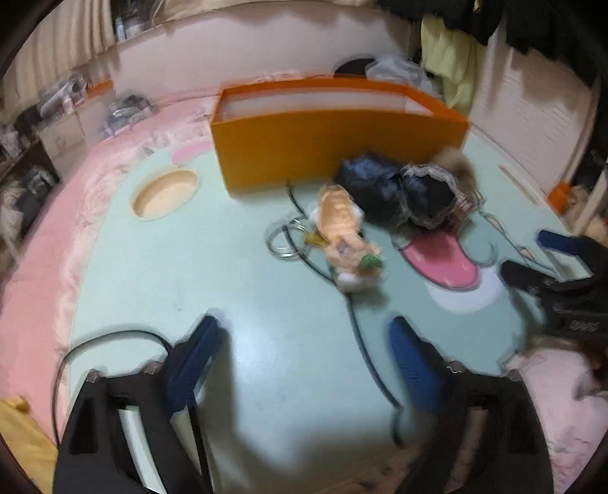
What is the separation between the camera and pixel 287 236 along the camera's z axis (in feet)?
0.581

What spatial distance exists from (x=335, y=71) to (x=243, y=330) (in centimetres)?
145.1

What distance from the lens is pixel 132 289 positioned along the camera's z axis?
5.81 inches

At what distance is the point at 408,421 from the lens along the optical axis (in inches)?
3.77

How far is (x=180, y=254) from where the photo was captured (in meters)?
0.169

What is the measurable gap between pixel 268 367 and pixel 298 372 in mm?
17

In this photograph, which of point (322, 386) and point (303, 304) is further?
point (303, 304)

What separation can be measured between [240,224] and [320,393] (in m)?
0.140

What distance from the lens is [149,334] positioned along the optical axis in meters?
0.127

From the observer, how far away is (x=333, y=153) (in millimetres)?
187

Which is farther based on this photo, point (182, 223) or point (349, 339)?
point (182, 223)

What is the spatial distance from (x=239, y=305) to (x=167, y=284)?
0.061 meters

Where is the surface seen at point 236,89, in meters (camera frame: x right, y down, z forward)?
(-0.078, -0.197, 0.219)

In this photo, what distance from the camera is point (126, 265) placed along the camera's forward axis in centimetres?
16.1

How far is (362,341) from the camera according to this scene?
0.128m

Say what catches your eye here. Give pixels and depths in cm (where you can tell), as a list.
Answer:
- mint-green table (190,274): 15.8 cm
- black cable (357,327)
- orange plush toy (342,236)
- orange open box (334,148): 18.3 cm

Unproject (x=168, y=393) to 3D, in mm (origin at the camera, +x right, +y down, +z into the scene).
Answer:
(-47, 49, 62)

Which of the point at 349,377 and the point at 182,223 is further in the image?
the point at 182,223
